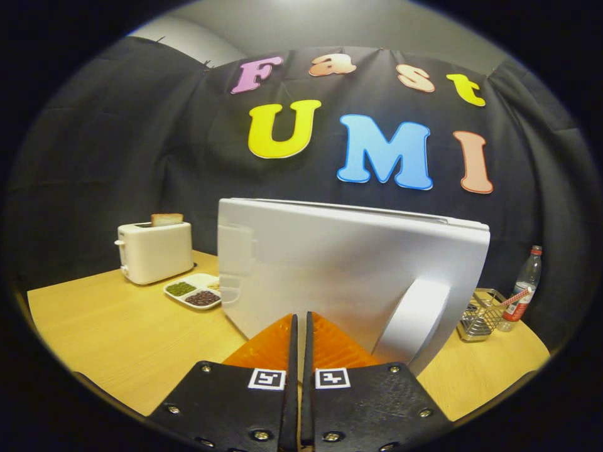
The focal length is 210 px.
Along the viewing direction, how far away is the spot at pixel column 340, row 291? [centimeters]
13.9 cm

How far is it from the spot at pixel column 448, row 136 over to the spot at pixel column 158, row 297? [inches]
41.7 in

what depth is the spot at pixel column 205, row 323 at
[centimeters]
28.8 cm

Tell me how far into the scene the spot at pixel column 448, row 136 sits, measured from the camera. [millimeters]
556 mm

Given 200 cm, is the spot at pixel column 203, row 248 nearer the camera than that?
Yes

